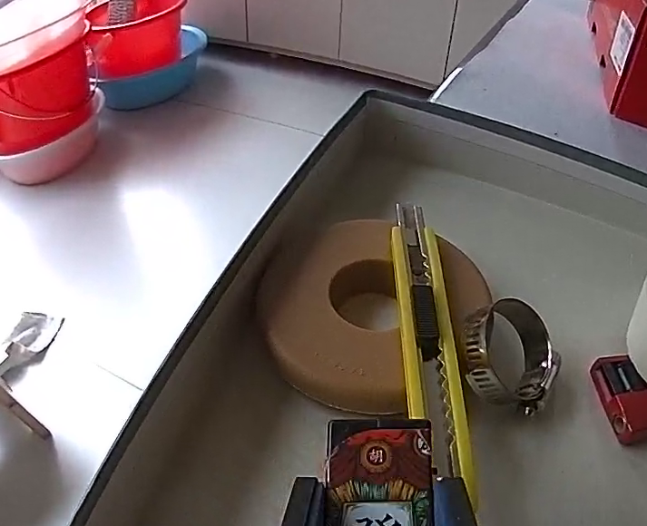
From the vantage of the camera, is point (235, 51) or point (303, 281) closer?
point (303, 281)

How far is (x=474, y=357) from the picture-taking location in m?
0.168

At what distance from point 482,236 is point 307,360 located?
11.2cm

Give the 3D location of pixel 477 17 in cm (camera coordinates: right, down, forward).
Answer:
(33.3, -57.3, 115.6)

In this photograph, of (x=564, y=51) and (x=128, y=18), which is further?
(x=128, y=18)

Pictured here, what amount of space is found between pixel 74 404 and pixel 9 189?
0.667 m

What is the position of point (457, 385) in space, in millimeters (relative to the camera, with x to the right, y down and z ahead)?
(40, 36, 158)

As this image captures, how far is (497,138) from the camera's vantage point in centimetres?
25.7

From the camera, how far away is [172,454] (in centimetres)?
16.2

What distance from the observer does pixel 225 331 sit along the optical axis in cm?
18.2

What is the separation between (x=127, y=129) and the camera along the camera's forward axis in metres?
1.323

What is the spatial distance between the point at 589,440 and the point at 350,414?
3.35 inches

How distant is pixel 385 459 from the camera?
11.5cm

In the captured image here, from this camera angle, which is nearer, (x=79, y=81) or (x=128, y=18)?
(x=79, y=81)

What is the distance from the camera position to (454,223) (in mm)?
250

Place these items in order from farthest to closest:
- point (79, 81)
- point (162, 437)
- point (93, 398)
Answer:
point (79, 81) > point (93, 398) > point (162, 437)

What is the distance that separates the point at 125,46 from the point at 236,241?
647mm

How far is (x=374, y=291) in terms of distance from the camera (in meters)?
0.213

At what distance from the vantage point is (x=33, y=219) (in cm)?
109.9

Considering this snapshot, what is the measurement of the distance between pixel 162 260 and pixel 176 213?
13.2cm

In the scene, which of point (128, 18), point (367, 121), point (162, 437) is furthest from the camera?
point (128, 18)

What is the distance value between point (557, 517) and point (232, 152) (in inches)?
46.11

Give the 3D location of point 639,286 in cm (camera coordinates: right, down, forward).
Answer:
(14.5, 0.6, 22.9)
